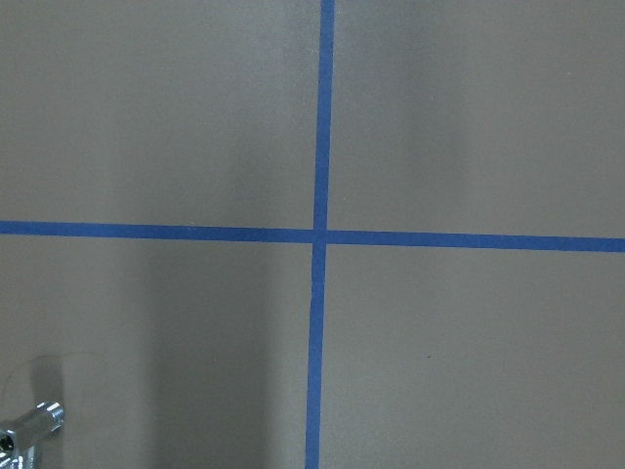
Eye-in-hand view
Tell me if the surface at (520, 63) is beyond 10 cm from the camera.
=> yep
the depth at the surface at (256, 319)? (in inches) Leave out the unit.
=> 13.0
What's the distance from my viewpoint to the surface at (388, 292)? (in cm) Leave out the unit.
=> 32.9
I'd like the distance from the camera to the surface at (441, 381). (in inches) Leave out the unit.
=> 12.9
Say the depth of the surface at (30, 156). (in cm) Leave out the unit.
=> 33.5
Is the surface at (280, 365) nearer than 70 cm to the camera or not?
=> yep
